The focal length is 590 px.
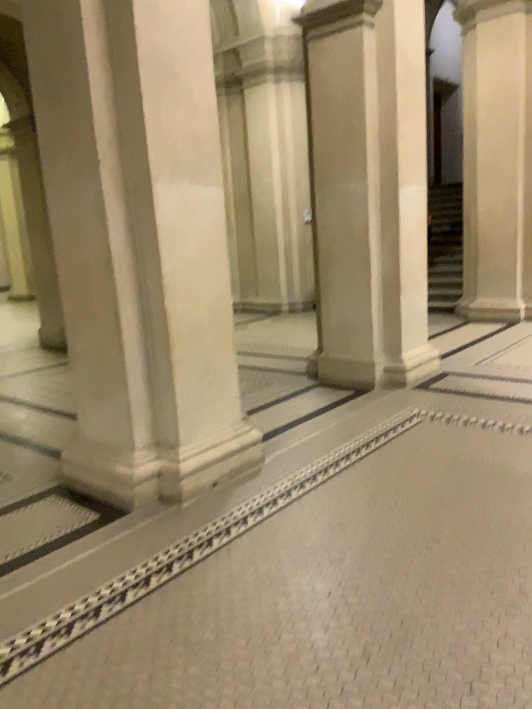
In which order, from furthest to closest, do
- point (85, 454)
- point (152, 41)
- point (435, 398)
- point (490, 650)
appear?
point (435, 398), point (85, 454), point (152, 41), point (490, 650)

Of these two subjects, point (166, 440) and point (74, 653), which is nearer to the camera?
point (74, 653)

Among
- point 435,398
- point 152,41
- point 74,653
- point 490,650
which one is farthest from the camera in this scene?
point 435,398

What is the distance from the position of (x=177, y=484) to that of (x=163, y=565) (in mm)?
641

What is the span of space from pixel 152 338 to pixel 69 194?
905mm

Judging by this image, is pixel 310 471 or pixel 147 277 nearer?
pixel 147 277

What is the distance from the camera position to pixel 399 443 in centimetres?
401

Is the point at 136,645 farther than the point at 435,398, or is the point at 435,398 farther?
the point at 435,398

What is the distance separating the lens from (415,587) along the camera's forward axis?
2383mm

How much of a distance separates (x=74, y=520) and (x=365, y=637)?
178cm

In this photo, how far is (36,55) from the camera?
125 inches

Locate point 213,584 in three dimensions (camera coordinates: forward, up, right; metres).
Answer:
(2.50, -1.01, -0.22)

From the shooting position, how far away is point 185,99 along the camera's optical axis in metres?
3.17

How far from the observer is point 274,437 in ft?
13.9

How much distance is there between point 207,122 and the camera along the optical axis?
325cm

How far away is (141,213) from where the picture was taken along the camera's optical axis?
3.11 meters

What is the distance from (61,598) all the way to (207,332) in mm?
1602

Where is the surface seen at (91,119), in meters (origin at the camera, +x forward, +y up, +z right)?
(2.94, 1.14, -0.87)

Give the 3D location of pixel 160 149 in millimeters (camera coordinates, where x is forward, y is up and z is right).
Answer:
(3133, 1052, -555)

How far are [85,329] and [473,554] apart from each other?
2.27 meters

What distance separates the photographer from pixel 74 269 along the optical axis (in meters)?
3.27

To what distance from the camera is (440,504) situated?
3.08 meters

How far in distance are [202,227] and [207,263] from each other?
207 mm
